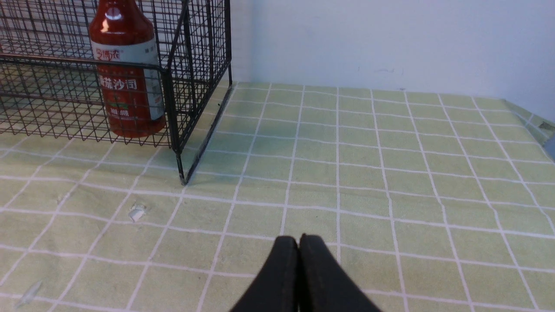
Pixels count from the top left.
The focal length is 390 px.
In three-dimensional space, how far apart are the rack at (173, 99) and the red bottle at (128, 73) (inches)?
1.9
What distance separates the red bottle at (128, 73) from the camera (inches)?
13.4
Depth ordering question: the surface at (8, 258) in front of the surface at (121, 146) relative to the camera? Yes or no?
Yes.
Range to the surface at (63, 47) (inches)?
23.0
